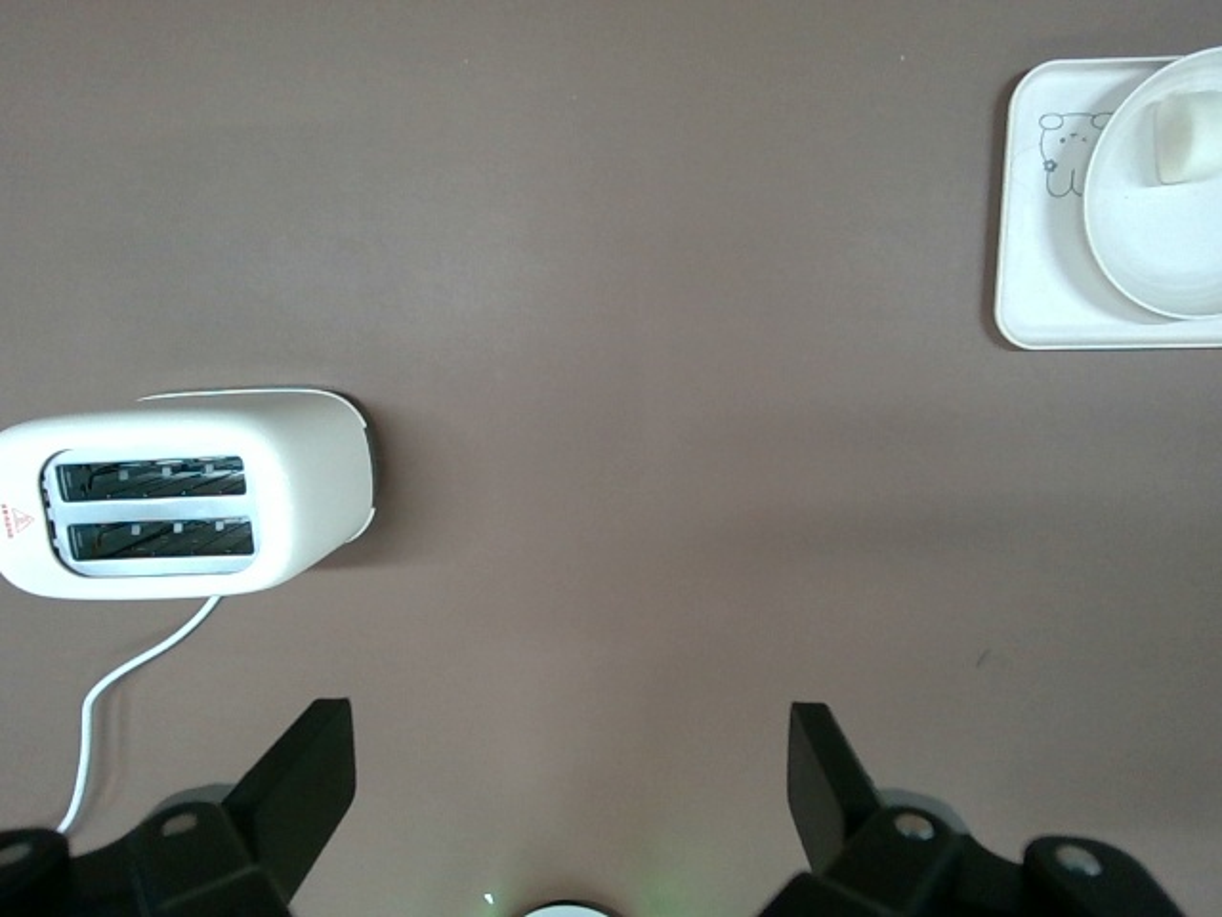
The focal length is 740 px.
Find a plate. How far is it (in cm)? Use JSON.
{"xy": [1148, 256], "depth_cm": 59.6}
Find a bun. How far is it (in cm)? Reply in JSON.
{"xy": [1184, 134], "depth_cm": 57.1}
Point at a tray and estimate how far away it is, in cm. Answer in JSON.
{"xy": [1032, 287], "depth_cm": 60.2}
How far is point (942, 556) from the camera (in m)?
0.646
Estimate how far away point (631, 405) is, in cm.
62.8
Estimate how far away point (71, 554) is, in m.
0.504
